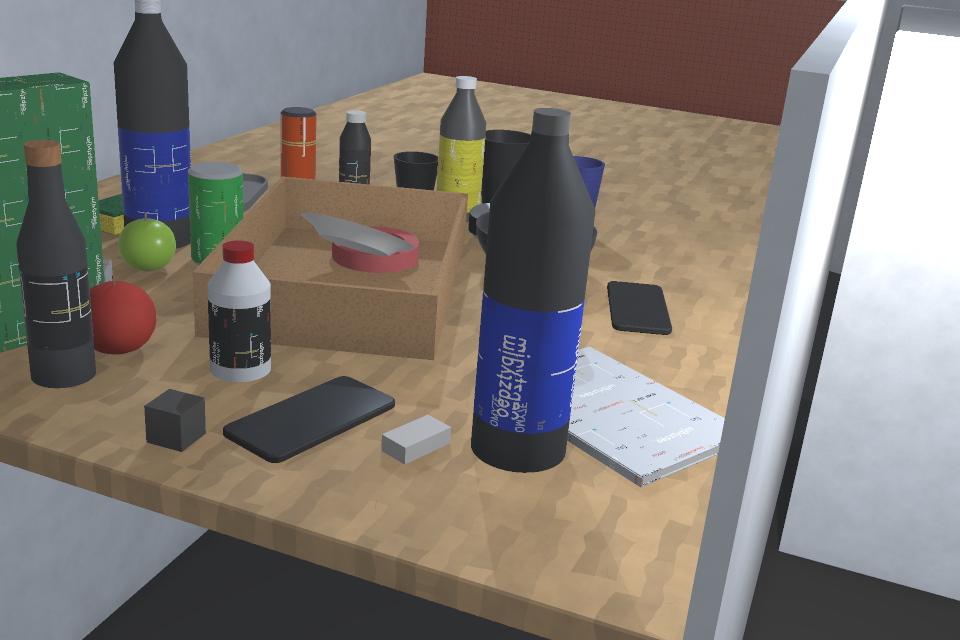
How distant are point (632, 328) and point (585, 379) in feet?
0.555

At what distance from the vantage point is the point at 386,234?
122.8 centimetres

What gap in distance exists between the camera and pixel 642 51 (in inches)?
95.72

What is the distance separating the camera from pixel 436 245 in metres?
1.443

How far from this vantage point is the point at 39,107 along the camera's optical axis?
100.6 cm

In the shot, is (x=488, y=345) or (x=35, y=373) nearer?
(x=488, y=345)

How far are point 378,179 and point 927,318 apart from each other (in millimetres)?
1046

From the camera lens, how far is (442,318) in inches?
46.51

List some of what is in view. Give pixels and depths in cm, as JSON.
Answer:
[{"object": "cube", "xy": [175, 420], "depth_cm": 89.8}, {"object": "phone", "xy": [308, 419], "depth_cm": 96.1}]

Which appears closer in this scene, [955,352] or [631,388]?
[631,388]

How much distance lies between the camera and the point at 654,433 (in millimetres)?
981

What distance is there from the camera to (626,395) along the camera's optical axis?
1049 mm

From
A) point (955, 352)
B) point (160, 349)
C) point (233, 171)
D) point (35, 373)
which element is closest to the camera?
point (35, 373)

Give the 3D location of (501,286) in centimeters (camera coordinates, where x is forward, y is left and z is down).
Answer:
(86.1, -1.8, -2.8)

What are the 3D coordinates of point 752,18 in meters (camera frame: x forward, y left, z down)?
(2.317, -0.607, -0.672)

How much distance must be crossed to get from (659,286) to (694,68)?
1213mm

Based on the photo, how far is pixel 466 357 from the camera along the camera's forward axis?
112.7cm

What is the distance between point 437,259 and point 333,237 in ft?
0.592
